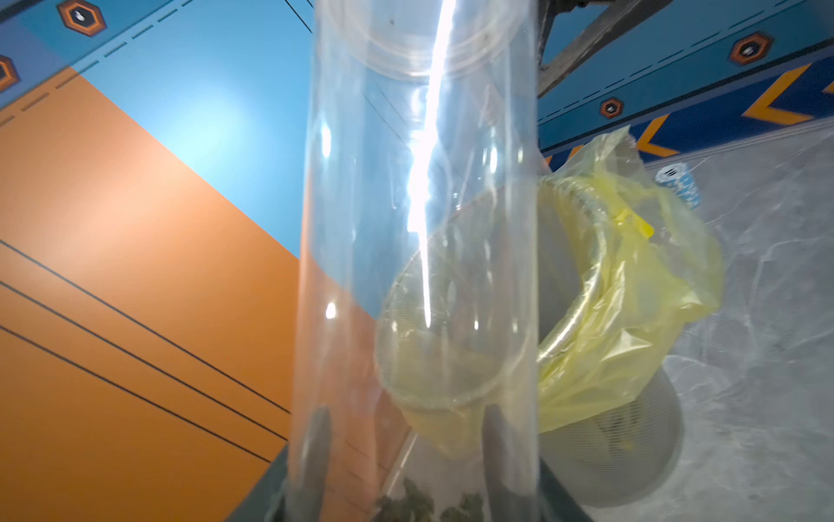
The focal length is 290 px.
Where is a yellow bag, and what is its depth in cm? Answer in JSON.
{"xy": [647, 252], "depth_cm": 17.5}
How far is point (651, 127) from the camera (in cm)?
61.3
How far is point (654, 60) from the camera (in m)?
0.533
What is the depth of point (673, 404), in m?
0.322
